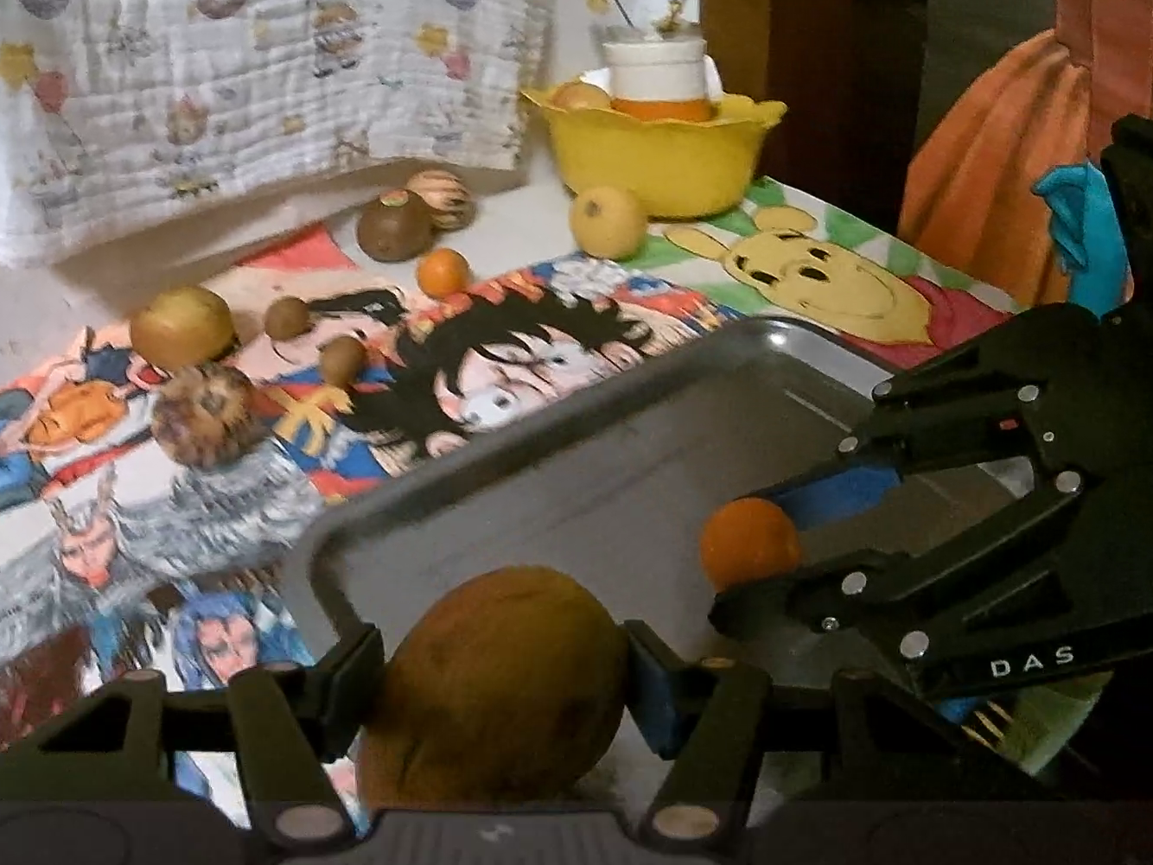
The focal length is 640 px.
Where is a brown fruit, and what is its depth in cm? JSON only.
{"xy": [503, 695], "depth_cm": 12.0}
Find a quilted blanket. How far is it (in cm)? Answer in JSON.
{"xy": [57, 66], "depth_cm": 23.7}
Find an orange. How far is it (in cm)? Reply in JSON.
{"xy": [748, 543], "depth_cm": 17.6}
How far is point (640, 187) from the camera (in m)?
0.454
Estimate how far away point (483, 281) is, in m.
0.423
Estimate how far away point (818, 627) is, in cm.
15.6
